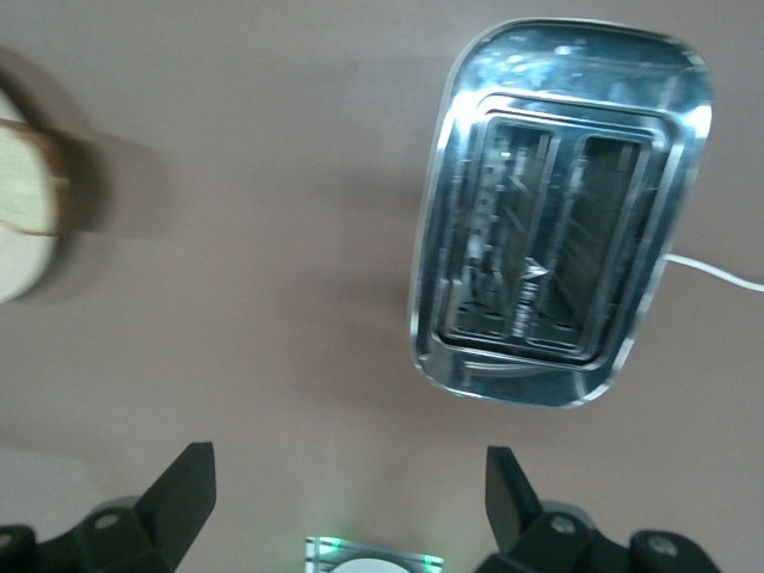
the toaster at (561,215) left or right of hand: right
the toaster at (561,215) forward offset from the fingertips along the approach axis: 0.134 m
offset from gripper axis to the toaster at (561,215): right 0.122 m, up 0.090 m
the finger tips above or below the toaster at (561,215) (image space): below
